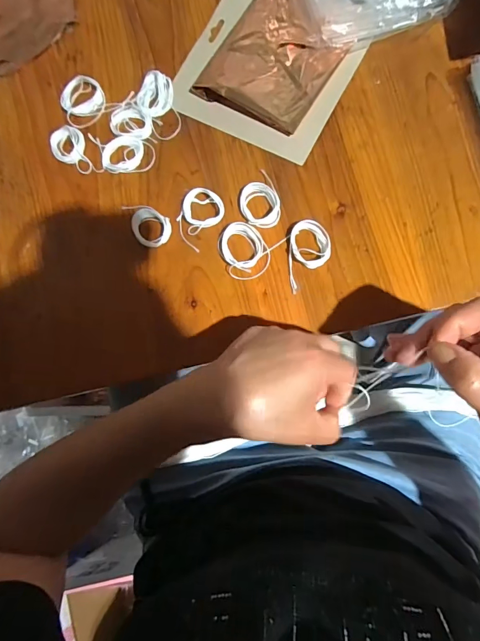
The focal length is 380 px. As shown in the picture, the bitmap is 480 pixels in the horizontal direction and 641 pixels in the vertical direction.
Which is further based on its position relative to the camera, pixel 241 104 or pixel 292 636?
pixel 241 104

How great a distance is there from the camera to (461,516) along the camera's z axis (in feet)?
1.351

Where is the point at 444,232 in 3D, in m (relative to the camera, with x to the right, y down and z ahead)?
(0.180, -0.077, 0.333)

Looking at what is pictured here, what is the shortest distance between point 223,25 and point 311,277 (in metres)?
0.283

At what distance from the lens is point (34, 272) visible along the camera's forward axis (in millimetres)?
384

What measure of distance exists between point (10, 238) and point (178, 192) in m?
0.181

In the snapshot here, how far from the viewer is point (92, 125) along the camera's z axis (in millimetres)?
392

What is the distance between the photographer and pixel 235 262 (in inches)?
13.61

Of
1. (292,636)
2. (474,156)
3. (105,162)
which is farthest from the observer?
(105,162)

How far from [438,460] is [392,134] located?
366 mm

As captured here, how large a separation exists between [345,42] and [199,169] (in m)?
0.184

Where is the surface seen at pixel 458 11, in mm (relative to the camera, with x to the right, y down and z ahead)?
(205, -290, 356)

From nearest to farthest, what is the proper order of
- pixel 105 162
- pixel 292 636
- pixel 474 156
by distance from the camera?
pixel 292 636 → pixel 474 156 → pixel 105 162

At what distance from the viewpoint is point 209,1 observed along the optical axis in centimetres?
39.8

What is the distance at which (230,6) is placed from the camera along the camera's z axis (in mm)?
394

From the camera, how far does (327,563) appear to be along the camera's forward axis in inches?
10.82

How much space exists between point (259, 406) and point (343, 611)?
0.138 m

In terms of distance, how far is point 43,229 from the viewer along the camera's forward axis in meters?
0.386

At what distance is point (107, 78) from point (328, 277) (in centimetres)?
31.3

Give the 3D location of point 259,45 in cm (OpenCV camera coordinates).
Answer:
(1.9, -26.7, 36.8)

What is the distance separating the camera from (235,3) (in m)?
0.394

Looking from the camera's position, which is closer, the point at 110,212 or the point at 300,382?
the point at 300,382
